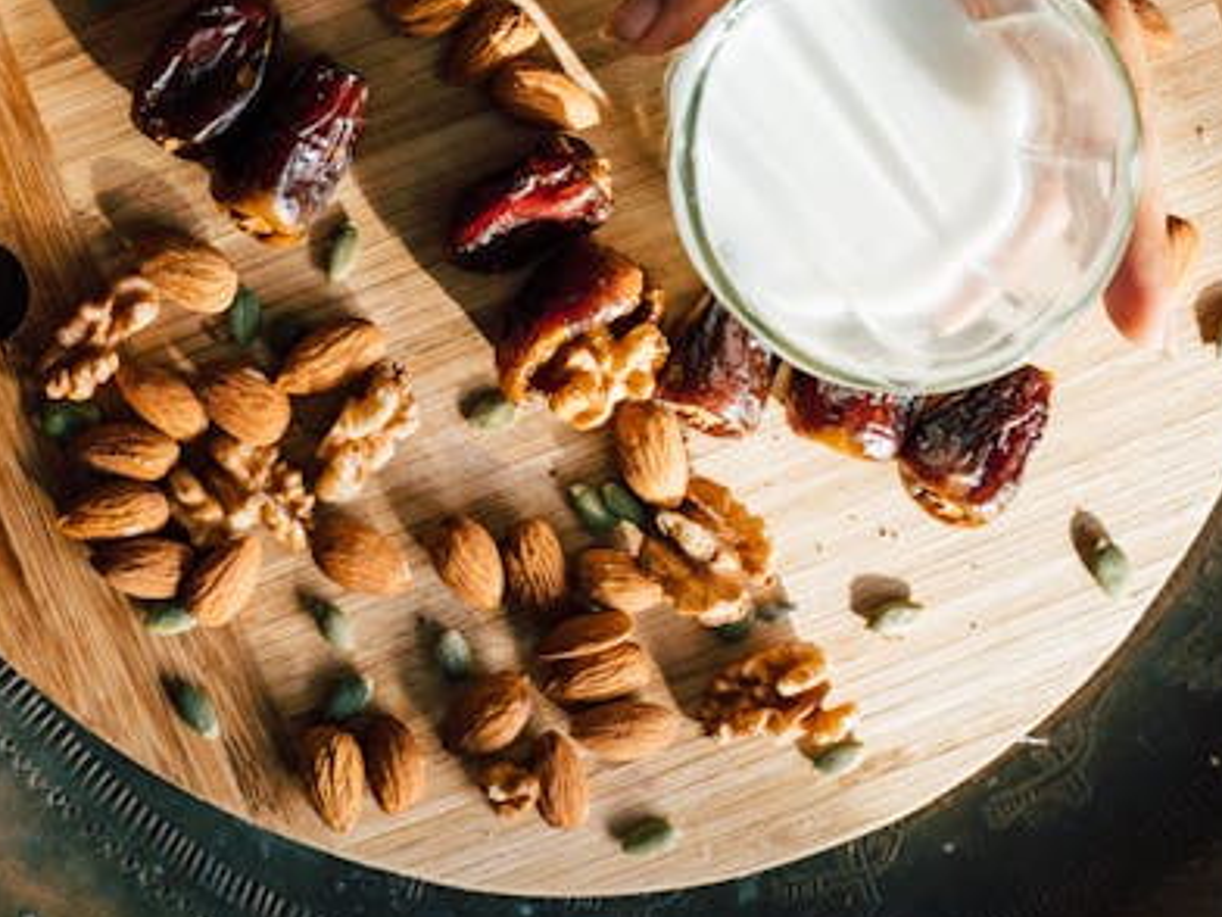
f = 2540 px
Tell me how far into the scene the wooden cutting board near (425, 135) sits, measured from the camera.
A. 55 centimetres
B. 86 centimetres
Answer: A
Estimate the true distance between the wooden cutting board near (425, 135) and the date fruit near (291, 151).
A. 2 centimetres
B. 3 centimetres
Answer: B
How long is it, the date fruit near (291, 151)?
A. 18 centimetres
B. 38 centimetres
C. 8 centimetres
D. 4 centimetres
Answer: D
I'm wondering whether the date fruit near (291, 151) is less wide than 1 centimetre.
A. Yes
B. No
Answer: B
